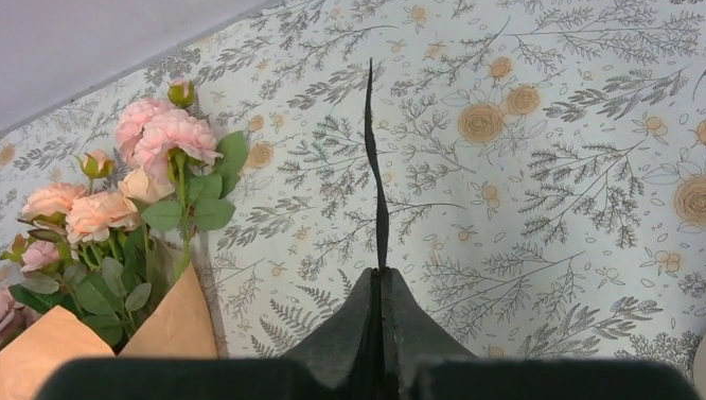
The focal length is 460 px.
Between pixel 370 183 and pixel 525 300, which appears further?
pixel 370 183

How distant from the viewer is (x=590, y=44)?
38.6 centimetres

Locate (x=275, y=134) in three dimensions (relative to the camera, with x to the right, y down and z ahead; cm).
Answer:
(-7.9, -6.7, 48.0)

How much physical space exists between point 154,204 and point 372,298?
0.389 m

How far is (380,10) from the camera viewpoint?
478mm

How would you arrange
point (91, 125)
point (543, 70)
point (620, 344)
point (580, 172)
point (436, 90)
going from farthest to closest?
point (91, 125) > point (436, 90) > point (543, 70) > point (580, 172) > point (620, 344)

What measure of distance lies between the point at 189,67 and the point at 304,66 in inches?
6.08

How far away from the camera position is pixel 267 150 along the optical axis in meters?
0.478

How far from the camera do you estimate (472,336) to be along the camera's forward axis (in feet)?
1.155

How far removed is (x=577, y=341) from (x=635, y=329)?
4.1 cm

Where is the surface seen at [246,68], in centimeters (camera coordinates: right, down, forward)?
(-11.7, -14.5, 52.2)

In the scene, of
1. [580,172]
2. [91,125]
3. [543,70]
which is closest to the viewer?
[580,172]

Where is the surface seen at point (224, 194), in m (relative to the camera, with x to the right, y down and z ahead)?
(-0.131, -0.005, 0.478)

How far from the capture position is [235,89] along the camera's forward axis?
1.698 ft

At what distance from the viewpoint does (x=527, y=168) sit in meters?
0.375

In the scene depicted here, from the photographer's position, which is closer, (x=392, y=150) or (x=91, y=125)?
(x=392, y=150)

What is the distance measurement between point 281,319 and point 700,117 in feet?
1.259

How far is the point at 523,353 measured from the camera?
335mm

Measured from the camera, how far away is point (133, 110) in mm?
473

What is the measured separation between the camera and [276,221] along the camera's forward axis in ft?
1.474

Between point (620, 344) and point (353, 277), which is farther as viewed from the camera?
point (353, 277)

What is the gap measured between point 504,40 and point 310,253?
0.866 ft

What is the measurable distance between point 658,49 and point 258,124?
0.376 meters
